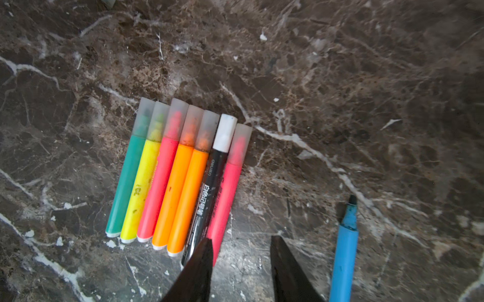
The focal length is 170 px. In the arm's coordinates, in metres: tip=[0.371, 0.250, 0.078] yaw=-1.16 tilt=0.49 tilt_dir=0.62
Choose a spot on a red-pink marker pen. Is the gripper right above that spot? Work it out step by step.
Red-pink marker pen: pixel (225, 195)
Where the gripper would land: (250, 206)
Error right in the image ≈ -0.021 m
Error up in the image ≈ 0.011 m
Image right, in the arm's axes = (cos(yaw), sin(yaw)) = (cos(-1.16), sin(-1.16)) = (0.399, -0.917)
Image up, in the arm's axes = (-sin(yaw), cos(yaw)) = (0.917, 0.399)
Move = error right × image right + error up × image up = -0.021 × (0.399, -0.917) + 0.011 × (0.917, 0.399) = (0.002, 0.024) m
Target = tip + move = (0.371, 0.250) + (0.002, 0.024) = (0.373, 0.274) m
Length of the move = √(0.002² + 0.024²) = 0.024 m
Lined up (within 0.02 m)? 0.024 ≥ 0.02, so no
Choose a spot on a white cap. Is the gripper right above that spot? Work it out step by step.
White cap: pixel (227, 123)
Where the gripper would land: (250, 206)
Error right in the image ≈ -0.019 m
Error up in the image ≈ 0.074 m
Image right, in the arm's axes = (cos(yaw), sin(yaw)) = (cos(-1.16), sin(-1.16)) = (0.399, -0.917)
Image up, in the arm's axes = (-sin(yaw), cos(yaw)) = (0.917, 0.399)
Move = error right × image right + error up × image up = -0.019 × (0.399, -0.917) + 0.074 × (0.917, 0.399) = (0.060, 0.047) m
Target = tip + move = (0.371, 0.250) + (0.060, 0.047) = (0.431, 0.297) m
Length of the move = √(0.060² + 0.047²) = 0.076 m
Lined up (within 0.02 m)? 0.076 ≥ 0.02, so no
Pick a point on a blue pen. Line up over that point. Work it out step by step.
Blue pen: pixel (341, 263)
Where the gripper would land: (250, 206)
Error right in the image ≈ 0.079 m
Error up in the image ≈ -0.039 m
Image right, in the arm's axes = (cos(yaw), sin(yaw)) = (cos(-1.16), sin(-1.16)) = (0.399, -0.917)
Image up, in the arm's axes = (-sin(yaw), cos(yaw)) = (0.917, 0.399)
Move = error right × image right + error up × image up = 0.079 × (0.399, -0.917) + (-0.039) × (0.917, 0.399) = (-0.004, -0.088) m
Target = tip + move = (0.371, 0.250) + (-0.004, -0.088) = (0.367, 0.162) m
Length of the move = √((-0.004)² + (-0.088)²) = 0.088 m
Lined up already (within 0.02 m)? 0.088 ≥ 0.02, so no
